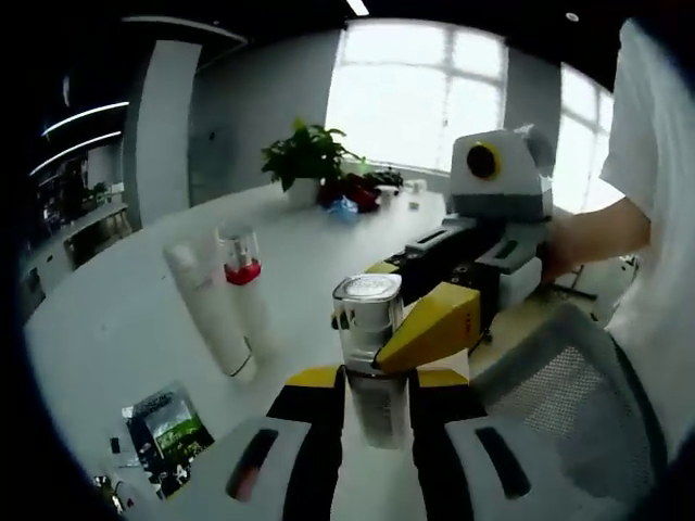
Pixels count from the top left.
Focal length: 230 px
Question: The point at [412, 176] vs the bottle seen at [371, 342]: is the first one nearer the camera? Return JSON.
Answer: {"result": false}

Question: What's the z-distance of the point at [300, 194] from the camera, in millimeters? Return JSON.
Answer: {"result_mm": 836}

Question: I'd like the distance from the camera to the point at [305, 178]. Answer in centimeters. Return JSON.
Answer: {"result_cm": 79.6}

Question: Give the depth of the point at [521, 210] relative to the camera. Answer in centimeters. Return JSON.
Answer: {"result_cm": 12.4}

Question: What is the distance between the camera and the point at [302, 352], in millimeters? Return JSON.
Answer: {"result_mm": 281}

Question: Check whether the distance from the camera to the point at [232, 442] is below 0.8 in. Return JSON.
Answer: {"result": false}

